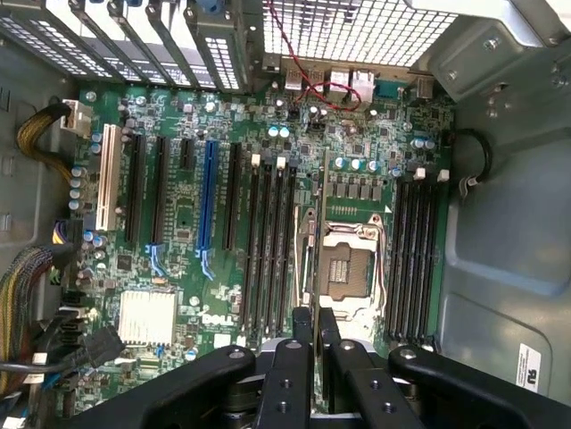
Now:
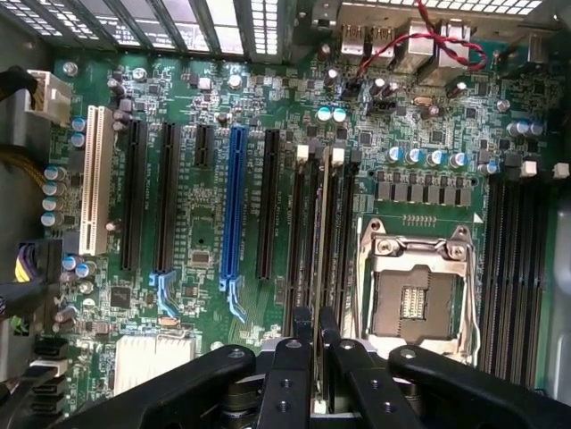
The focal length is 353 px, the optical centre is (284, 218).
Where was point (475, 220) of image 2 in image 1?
[386, 210]
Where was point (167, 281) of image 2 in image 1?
[158, 250]
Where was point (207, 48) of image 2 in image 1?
[189, 83]
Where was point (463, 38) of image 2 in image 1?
[369, 81]
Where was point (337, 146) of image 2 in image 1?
[282, 155]
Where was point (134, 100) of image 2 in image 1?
[136, 119]
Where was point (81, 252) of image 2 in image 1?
[97, 228]
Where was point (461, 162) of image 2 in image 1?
[374, 167]
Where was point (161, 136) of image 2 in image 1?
[156, 146]
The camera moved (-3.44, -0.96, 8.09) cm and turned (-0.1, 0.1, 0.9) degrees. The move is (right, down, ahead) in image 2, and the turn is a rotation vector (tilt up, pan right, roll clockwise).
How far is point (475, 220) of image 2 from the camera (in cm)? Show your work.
Match in image 1: (386, 210)
Lens distortion: small
Corrected for the turn = (386, 210) rotated by (0.1, -0.1, -0.9) degrees = (385, 208)
Disparity in x = 385 - 475 = -90 px
Pixels from centre = 385 - 284 = 101 px
Depth = (focal length * move right - pixels from centre * move ahead) / disparity = (353 * (-3.44) - 101 * 8.09) / (-90) = (-1214.32 - 817.09) / (-90) = -2031.41 / (-90) = 22.6 cm
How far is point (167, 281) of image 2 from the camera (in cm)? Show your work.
Match in image 1: (158, 250)
Lens distortion: small
Corrected for the turn = (158, 250) rotated by (0.1, -0.1, -0.9) degrees = (158, 251)
Disparity in y = 251 - 281 = -30 px
Pixels from centre = 251 - 218 = 33 px
Depth = (focal length * move down - pixels from centre * move ahead) / disparity = (353 * (-0.96) - 33 * 8.09) / (-30) = (-338.88 - 266.97) / (-30) = -605.85 / (-30) = 20.2 cm
